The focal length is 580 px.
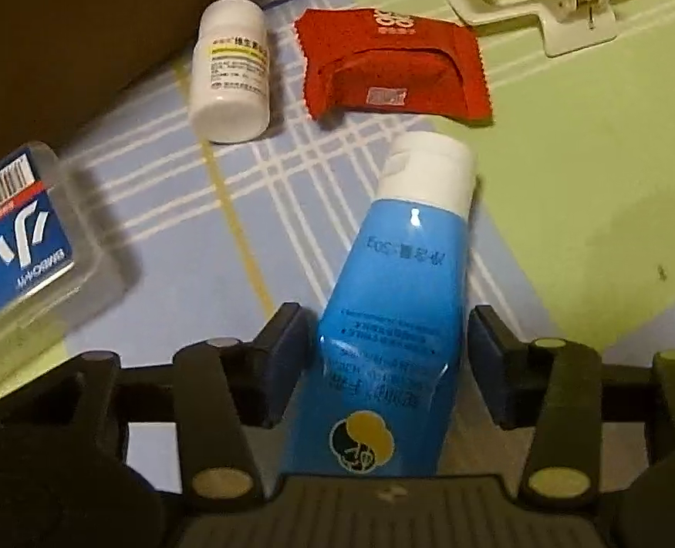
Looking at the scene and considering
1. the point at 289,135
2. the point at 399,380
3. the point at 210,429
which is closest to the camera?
the point at 210,429

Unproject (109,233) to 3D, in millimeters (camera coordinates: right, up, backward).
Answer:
(-76, 12, -183)

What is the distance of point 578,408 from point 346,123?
13.5 centimetres

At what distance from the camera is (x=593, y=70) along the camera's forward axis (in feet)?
0.62

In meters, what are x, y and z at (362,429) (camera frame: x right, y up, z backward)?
(0.005, -0.036, -0.131)

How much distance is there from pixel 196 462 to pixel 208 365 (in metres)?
0.03

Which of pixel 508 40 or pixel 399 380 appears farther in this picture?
pixel 508 40

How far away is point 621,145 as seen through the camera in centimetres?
18.2

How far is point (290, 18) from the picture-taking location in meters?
0.20

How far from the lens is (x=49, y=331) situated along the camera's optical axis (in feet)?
0.54

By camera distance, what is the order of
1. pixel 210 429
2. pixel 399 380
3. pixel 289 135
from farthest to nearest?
pixel 289 135
pixel 399 380
pixel 210 429

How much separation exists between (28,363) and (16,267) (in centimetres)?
4.2

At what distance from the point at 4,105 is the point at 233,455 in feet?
0.46

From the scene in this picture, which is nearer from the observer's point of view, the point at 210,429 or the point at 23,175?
the point at 210,429

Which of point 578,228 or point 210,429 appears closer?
point 210,429

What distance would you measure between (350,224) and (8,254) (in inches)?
4.13

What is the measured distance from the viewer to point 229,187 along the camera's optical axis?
18.5cm

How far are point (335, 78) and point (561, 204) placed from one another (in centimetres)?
8.3

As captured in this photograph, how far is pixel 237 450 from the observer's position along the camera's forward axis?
0.07 meters

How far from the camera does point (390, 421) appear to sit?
0.431ft

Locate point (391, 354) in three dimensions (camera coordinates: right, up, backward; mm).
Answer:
(12, -19, -136)

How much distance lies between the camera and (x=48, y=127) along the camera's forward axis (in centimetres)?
17.7

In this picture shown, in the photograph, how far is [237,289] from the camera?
6.92 inches
